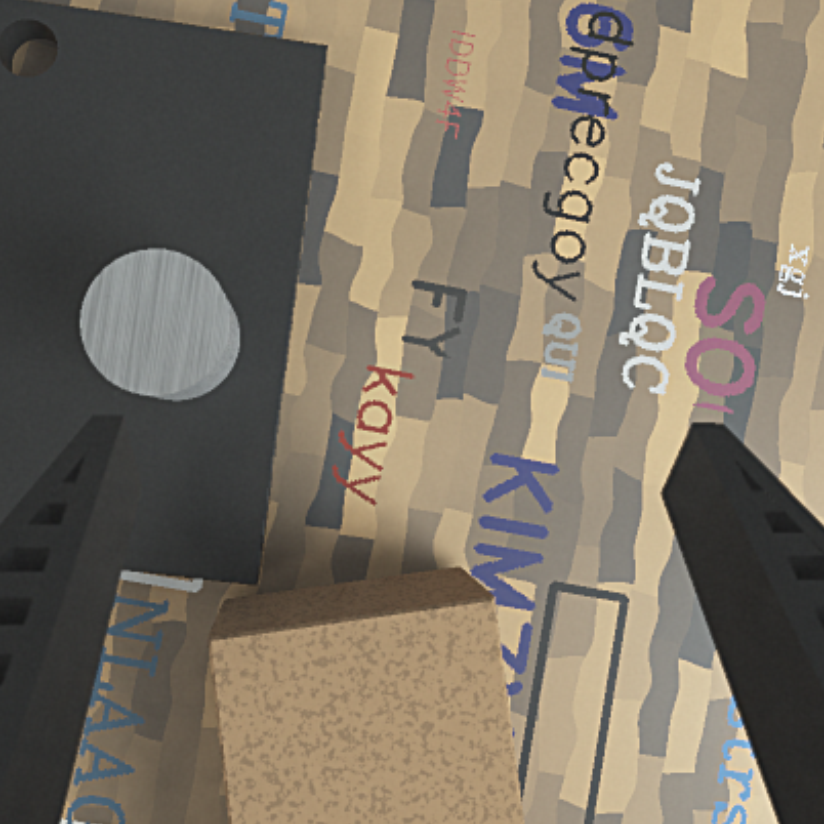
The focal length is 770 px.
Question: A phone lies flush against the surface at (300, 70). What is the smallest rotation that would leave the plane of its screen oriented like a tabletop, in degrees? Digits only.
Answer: 0

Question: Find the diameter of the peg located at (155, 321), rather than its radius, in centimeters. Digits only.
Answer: 3.3

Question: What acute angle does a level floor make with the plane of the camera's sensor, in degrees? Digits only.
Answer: 8

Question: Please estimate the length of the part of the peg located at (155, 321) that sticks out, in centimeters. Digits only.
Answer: 3.0

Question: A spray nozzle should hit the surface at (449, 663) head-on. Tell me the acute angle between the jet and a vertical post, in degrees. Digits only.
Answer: 0

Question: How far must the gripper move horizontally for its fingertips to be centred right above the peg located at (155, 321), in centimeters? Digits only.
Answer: 5.6

